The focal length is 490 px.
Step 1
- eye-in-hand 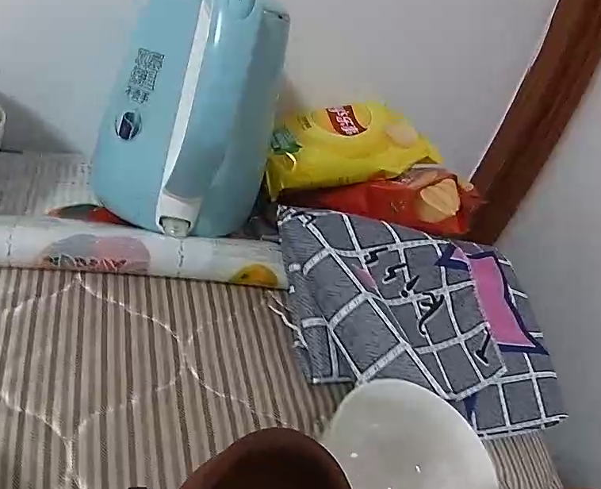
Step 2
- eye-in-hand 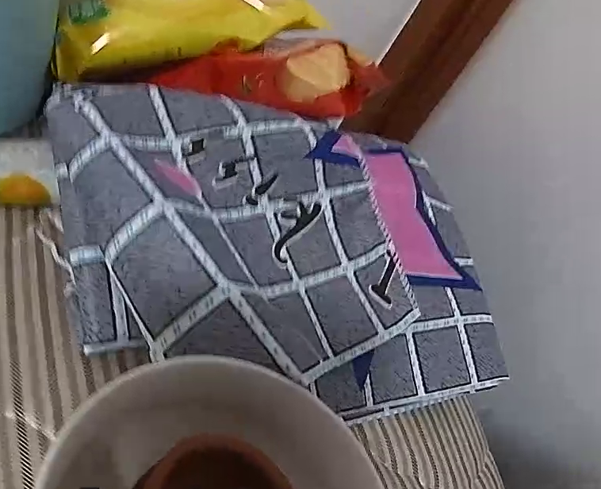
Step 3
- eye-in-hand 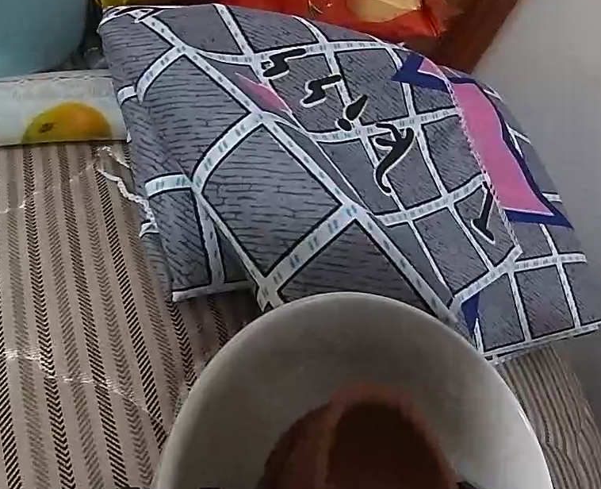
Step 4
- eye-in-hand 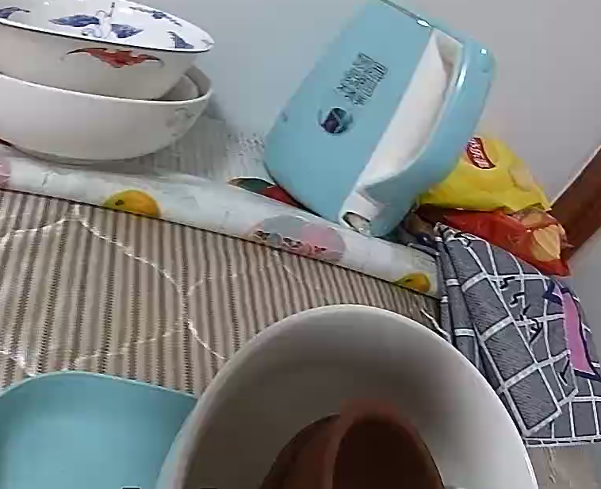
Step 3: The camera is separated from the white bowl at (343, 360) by 135 mm.
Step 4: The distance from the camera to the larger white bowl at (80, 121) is 265 mm.
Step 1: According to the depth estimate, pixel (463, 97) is 587 mm from the camera.
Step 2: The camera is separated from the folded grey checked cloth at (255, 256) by 233 mm.
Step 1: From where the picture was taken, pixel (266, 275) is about 377 mm away.
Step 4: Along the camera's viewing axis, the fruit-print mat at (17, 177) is 269 mm out.
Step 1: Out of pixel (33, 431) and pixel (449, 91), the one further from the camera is pixel (449, 91).
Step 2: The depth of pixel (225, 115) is 250 mm.
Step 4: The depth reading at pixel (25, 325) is 219 mm.
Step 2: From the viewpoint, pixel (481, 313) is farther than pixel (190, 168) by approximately 82 mm.
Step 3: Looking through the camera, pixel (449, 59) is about 494 mm away.
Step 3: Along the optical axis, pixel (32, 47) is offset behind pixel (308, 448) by 102 mm.
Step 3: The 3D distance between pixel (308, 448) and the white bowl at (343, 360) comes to 36 mm.
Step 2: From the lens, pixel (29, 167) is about 216 mm away.
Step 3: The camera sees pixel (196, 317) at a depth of 173 mm.
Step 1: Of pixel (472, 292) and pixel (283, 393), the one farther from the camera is pixel (472, 292).
